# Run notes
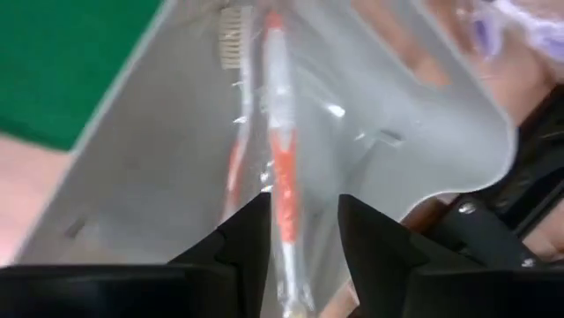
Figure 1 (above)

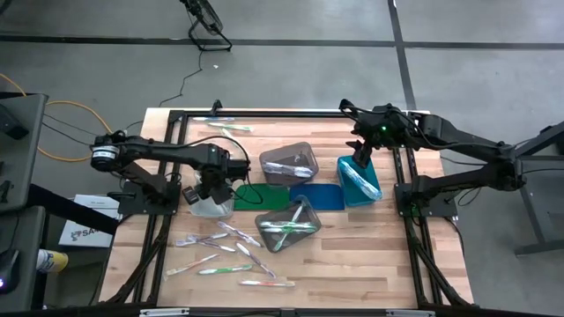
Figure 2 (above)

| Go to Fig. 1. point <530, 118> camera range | 222 millimeters. |
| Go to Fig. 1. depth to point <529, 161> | 214 millimeters. |
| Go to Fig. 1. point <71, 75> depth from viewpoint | 139 millimeters. |
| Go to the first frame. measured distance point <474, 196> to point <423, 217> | 39 millimeters. |
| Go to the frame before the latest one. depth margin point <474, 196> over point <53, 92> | 70 millimeters. |
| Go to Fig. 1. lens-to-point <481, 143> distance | 124 millimeters. |
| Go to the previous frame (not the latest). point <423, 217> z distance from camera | 226 millimeters. |
